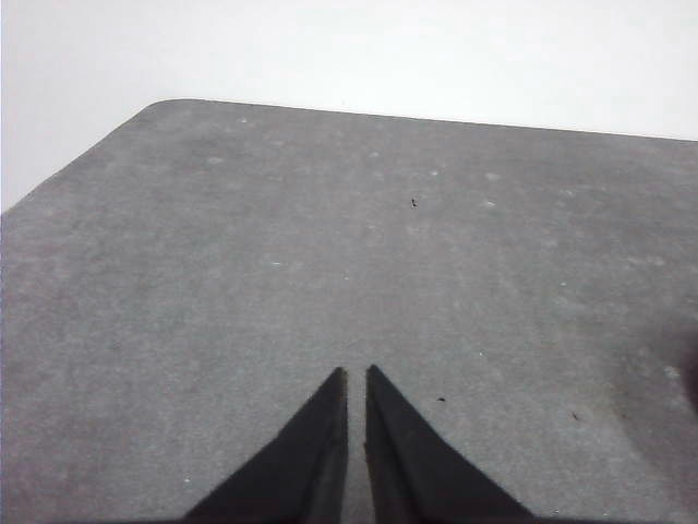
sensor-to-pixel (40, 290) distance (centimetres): 33
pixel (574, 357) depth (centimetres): 31
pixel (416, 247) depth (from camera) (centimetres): 41
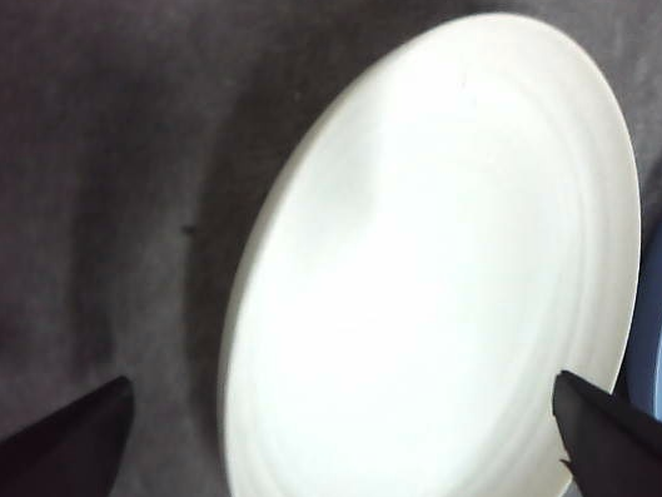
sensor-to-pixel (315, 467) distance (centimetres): 19
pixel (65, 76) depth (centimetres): 13
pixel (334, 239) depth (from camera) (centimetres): 18
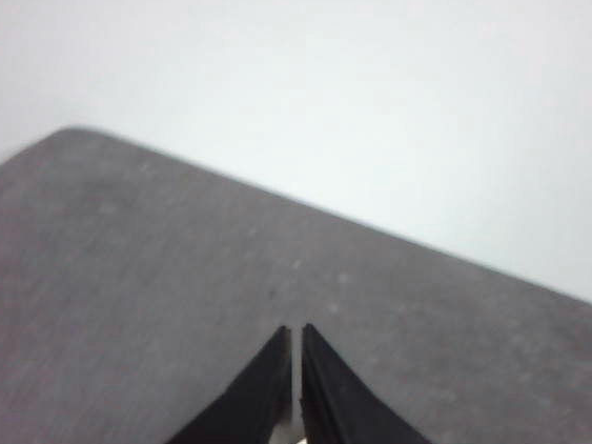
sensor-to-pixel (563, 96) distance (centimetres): 69
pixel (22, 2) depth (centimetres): 65
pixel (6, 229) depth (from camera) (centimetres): 47
